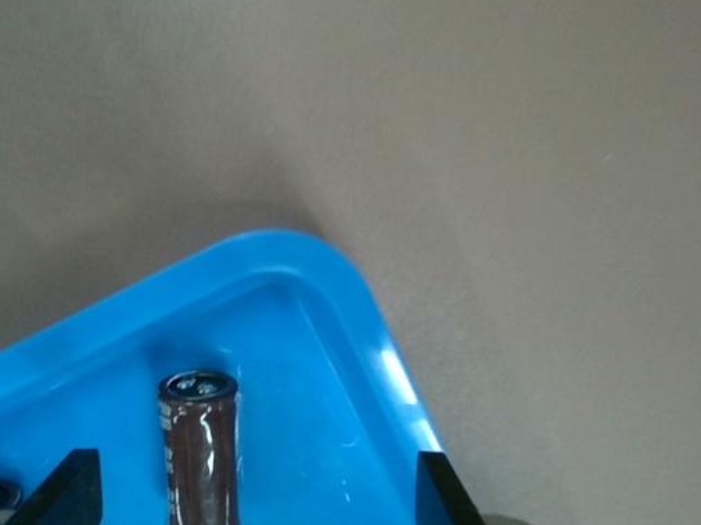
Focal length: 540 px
Toward the tray near x=270, y=309, the dark brown capacitor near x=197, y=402 must move in the image in this vertical direction: up.
The gripper lines up with the dark brown capacitor by moving to the left.
